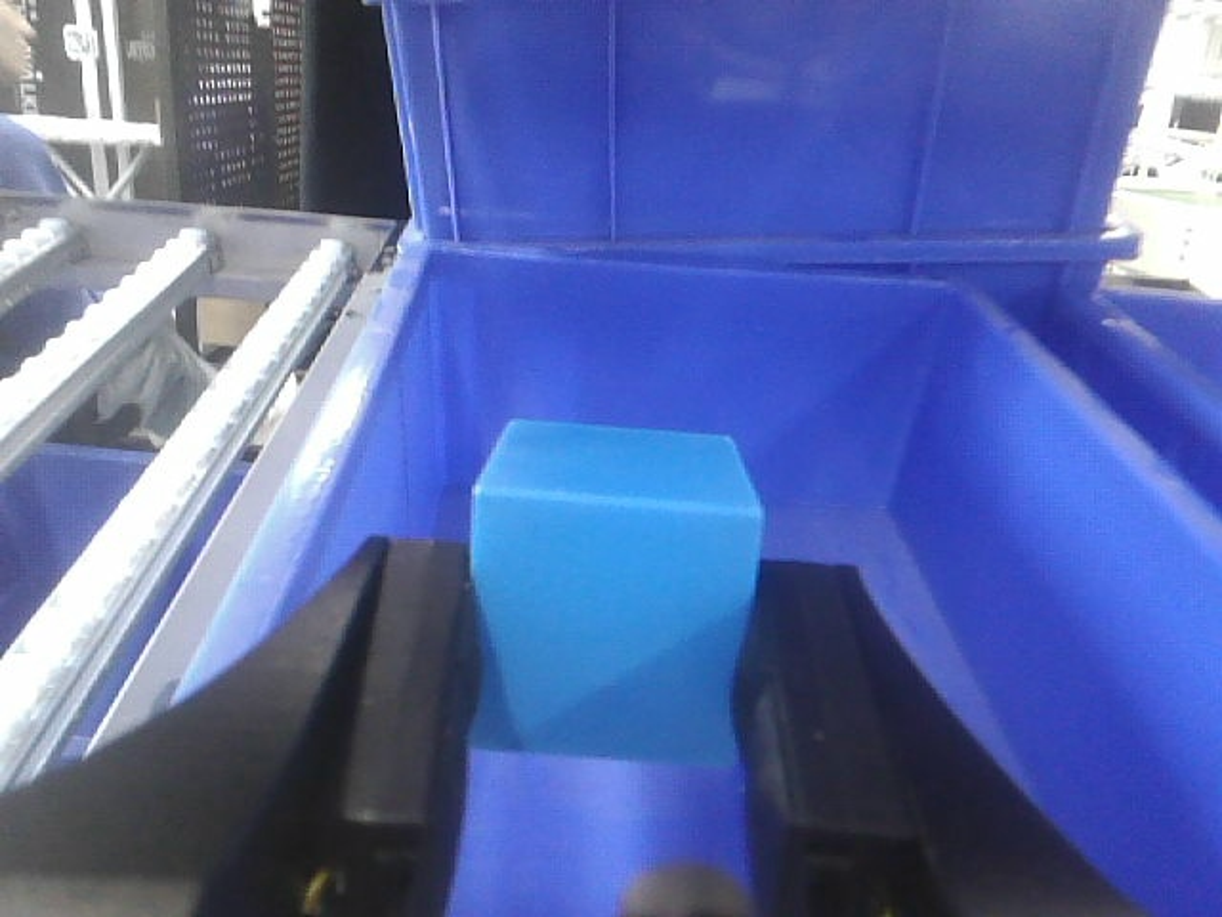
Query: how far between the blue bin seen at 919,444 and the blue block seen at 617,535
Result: Approximately 21.3 inches.
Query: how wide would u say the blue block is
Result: Approximately 1.3 inches.
